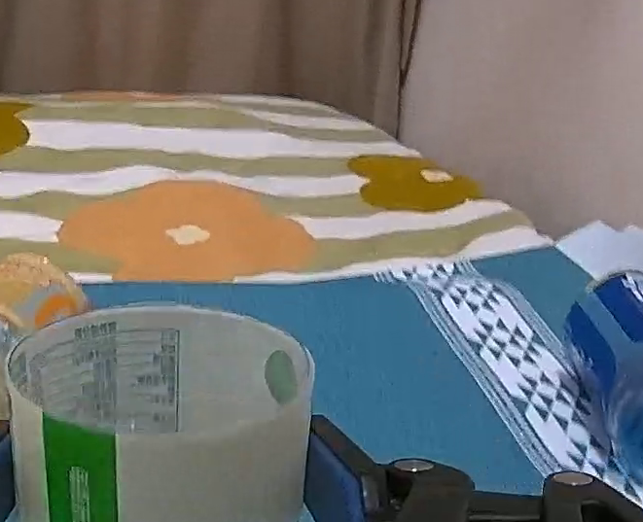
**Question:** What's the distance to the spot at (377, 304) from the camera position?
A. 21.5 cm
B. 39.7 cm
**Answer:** B

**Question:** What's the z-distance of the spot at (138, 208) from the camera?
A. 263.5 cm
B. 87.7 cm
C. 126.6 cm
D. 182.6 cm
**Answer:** B

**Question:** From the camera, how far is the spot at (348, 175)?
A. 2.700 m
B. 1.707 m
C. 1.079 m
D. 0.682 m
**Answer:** C

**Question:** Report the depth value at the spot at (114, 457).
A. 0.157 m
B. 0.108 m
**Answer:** B

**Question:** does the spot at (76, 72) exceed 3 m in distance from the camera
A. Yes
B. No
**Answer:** B

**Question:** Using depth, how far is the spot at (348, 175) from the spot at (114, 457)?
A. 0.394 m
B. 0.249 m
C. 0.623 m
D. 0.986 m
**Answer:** D

